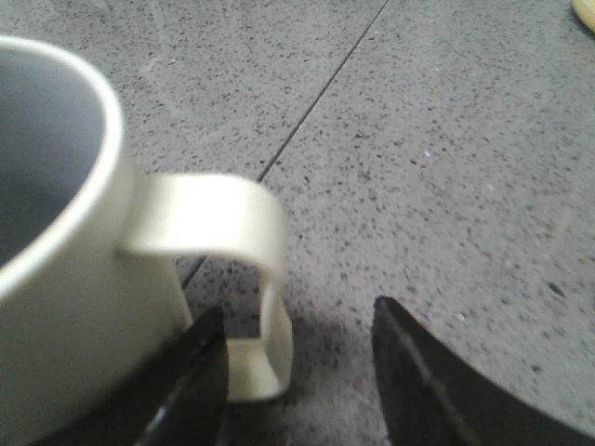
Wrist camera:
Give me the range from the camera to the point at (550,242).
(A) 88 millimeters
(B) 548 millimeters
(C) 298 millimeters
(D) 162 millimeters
D
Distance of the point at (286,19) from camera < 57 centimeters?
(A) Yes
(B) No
A
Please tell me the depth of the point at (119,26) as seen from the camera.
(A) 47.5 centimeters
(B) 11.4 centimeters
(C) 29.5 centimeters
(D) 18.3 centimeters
C
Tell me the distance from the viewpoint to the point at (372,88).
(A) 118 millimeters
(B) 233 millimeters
B
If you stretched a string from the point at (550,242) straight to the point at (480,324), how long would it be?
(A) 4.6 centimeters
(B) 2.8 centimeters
A
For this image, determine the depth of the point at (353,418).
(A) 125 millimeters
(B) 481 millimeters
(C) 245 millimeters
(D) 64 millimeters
A
